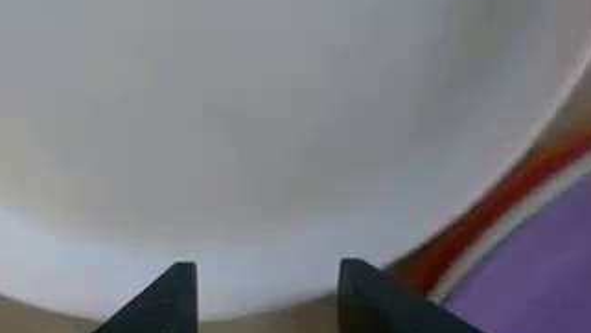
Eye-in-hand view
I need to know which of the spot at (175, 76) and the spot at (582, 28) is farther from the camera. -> The spot at (175, 76).
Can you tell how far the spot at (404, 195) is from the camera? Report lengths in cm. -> 13.0 centimeters.
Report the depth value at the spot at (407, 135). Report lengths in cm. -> 13.6 centimeters.
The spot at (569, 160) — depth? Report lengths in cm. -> 12.3 centimeters.
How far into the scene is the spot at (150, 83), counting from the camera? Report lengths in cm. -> 14.6 centimeters.
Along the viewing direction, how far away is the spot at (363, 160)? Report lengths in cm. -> 13.9 centimeters.
